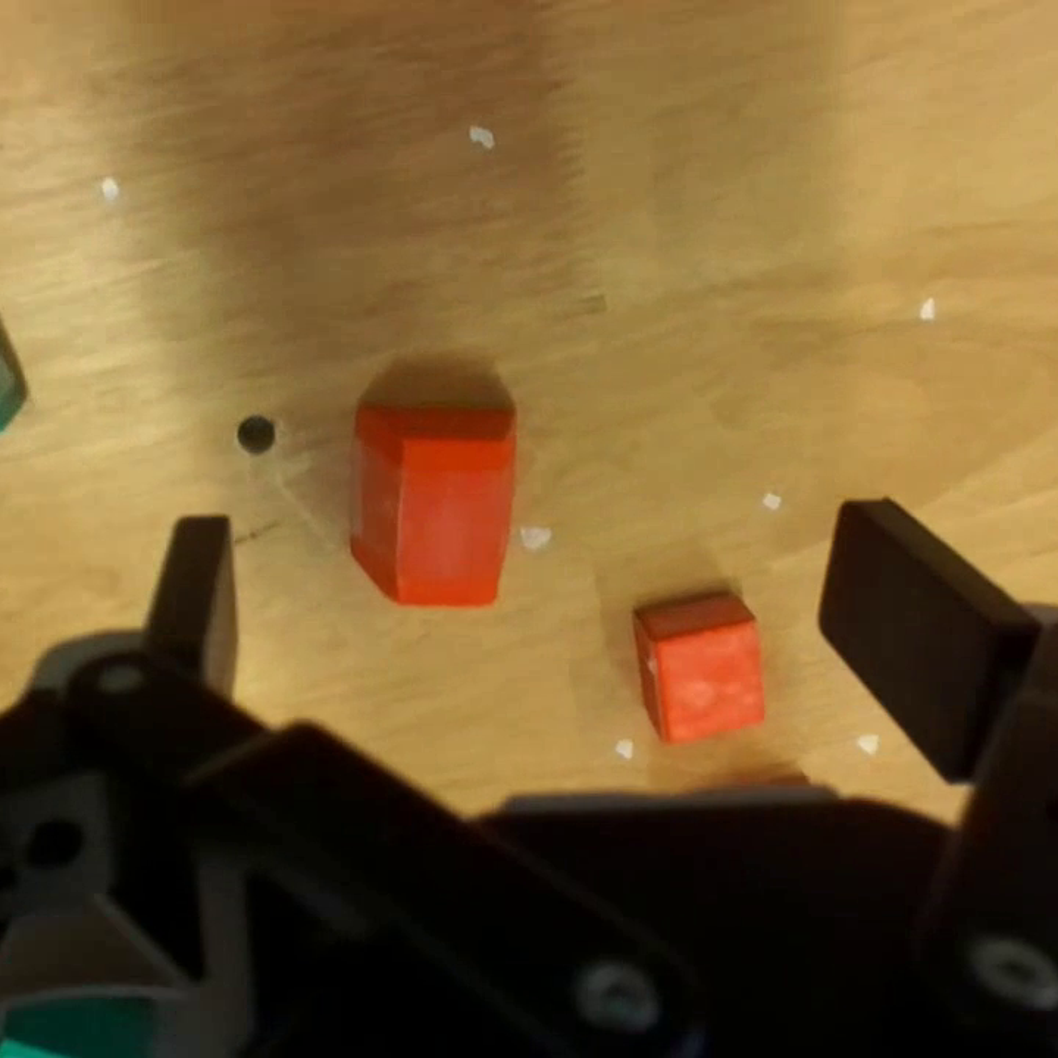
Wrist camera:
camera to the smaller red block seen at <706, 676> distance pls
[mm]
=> 279 millimetres.
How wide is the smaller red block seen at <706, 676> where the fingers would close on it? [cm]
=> 3.1 centimetres.
